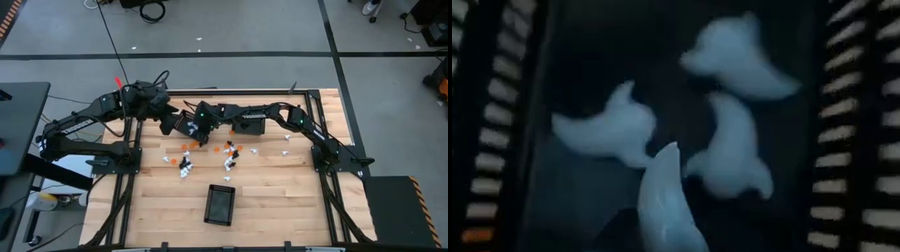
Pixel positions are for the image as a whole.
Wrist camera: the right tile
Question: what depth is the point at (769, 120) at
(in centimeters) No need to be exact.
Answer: 13

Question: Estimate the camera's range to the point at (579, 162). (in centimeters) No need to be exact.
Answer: 13

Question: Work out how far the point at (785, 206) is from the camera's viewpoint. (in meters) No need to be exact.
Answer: 0.13

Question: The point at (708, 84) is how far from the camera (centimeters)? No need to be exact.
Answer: 14

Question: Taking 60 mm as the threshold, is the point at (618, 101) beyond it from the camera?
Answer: yes

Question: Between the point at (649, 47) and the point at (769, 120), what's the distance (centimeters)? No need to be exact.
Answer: 4

